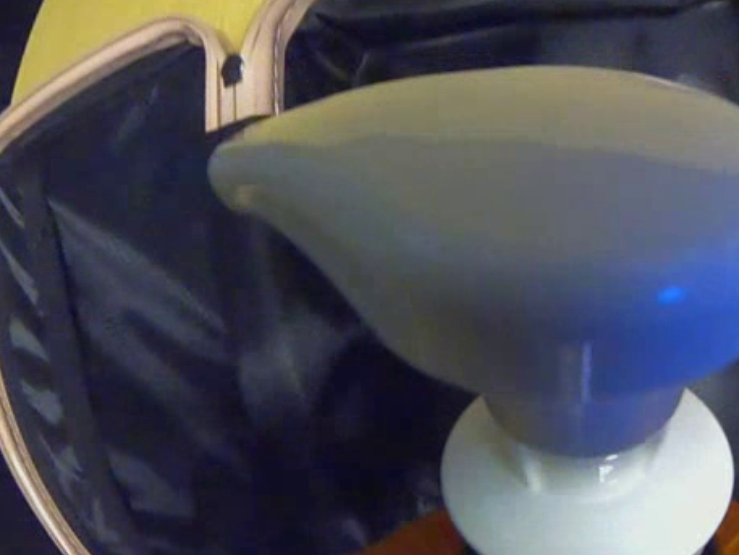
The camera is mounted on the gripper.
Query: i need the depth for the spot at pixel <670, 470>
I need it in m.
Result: around 0.074 m
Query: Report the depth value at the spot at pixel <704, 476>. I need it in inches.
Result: around 2.8 in
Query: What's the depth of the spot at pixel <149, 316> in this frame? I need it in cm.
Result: around 19.4 cm
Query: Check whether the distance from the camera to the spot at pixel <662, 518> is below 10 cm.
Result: yes
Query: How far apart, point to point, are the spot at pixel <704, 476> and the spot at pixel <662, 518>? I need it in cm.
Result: around 1.3 cm
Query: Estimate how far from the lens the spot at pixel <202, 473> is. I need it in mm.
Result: around 189 mm
